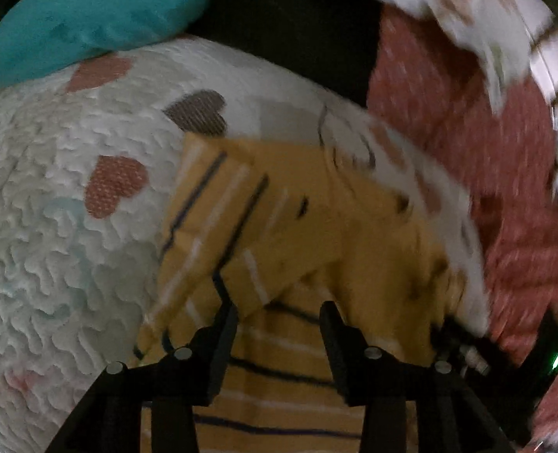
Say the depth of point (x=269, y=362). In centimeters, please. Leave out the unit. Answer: 14
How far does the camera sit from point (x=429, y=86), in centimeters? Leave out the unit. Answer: 33
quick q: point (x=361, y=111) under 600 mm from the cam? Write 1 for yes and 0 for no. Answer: 1
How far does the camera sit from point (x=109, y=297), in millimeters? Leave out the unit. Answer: 132
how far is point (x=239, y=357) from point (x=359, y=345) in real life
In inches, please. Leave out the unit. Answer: 3
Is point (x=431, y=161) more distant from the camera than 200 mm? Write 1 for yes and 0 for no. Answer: 1
